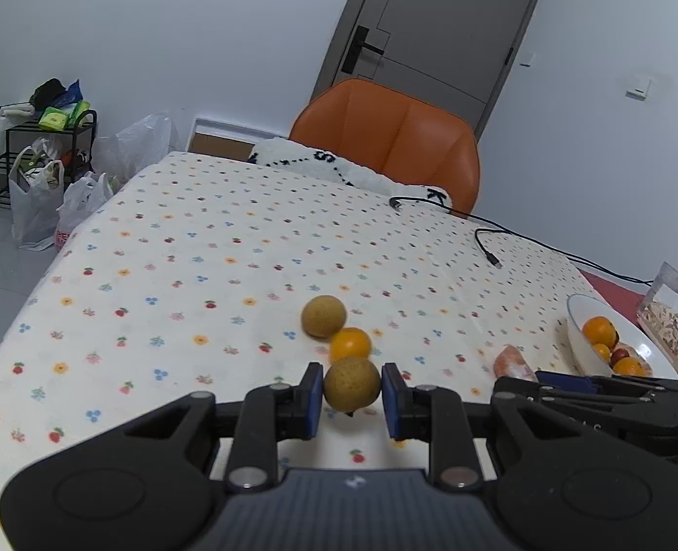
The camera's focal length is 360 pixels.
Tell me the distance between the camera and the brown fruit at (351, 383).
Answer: roughly 0.5 feet
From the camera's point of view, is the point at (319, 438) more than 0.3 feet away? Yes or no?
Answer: yes
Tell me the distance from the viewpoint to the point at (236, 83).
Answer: roughly 4.7 feet
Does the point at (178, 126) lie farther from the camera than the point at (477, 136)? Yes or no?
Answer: no
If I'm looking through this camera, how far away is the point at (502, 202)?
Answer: roughly 5.0 feet
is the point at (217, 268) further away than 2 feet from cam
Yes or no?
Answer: no
